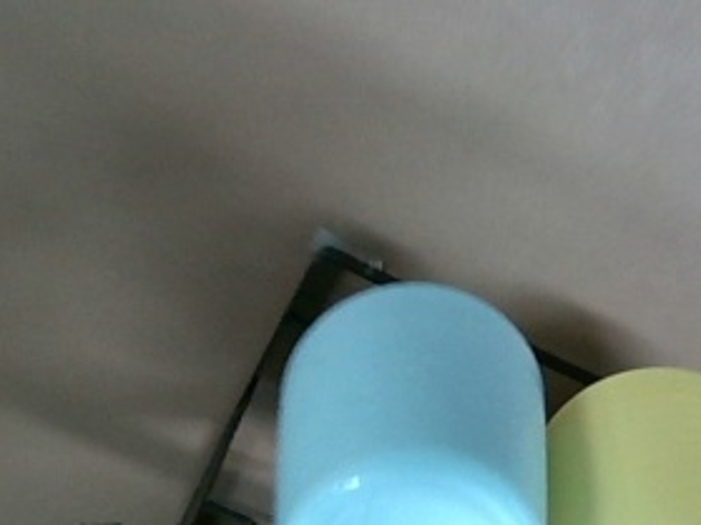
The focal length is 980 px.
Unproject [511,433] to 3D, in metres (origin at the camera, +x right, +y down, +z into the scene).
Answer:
(0.039, 0.041, 0.237)

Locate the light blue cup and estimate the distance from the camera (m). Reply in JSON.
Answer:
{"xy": [413, 481], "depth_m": 0.220}

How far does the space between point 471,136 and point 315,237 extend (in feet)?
0.219

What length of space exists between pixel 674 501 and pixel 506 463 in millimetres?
45

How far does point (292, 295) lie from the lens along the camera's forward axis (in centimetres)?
36.3

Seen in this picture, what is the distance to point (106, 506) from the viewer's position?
1.274 ft

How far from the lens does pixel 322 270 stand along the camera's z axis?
1.172ft

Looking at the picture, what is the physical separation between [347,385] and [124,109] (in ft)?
0.504

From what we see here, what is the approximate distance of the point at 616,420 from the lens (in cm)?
27.1

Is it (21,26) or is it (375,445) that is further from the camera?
(21,26)

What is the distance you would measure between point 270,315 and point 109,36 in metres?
0.113

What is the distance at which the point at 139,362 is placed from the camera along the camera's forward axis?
1.224ft

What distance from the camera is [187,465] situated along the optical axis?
0.383m

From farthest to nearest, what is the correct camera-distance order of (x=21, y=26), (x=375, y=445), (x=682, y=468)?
1. (x=21, y=26)
2. (x=682, y=468)
3. (x=375, y=445)

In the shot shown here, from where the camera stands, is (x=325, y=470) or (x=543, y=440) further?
(x=543, y=440)

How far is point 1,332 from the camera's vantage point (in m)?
0.372

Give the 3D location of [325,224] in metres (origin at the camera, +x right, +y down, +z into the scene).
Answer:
(-0.008, -0.014, 0.356)

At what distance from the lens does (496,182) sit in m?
0.348
